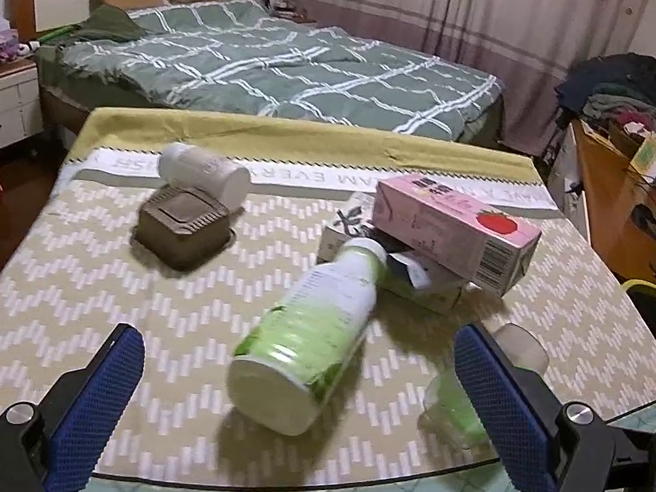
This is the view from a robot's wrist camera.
### Viewed in portrait after a clockwise quarter-turn, does the white tub at (202, 173) lie toward the top or bottom?
A) top B) bottom
A) top

### Of the right or left border of the picture, which does the brown lidded box at (183, 224) sit away from?
A) right B) left
A) right

